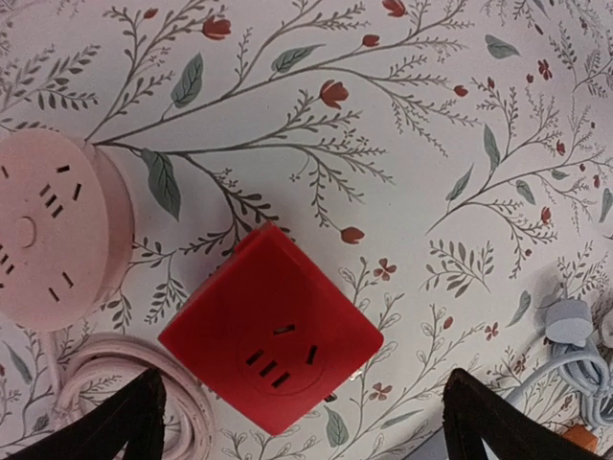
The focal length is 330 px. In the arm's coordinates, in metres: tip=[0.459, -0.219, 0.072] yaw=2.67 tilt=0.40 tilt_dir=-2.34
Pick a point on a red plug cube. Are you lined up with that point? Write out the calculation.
Red plug cube: at (269, 334)
Where the gripper would land: (300, 375)
Error right in the image: about -0.010 m
Error up in the image: about 0.015 m
Image right, in the arm's axes = (cos(yaw), sin(yaw)) = (cos(2.67), sin(2.67)) = (-0.891, 0.454)
Image up, in the arm's axes = (-sin(yaw), cos(yaw)) = (-0.454, -0.891)
Move = error right * image right + error up * image up = -0.010 * (-0.891, 0.454) + 0.015 * (-0.454, -0.891) = (0.002, -0.018) m
New position = tip + move = (0.459, -0.219) + (0.002, -0.018) = (0.461, -0.237) m
Length of the move = sqrt(0.002^2 + (-0.018)^2) = 0.018 m
Lined up (within 0.02 m)? 0.018 < 0.02, so yes
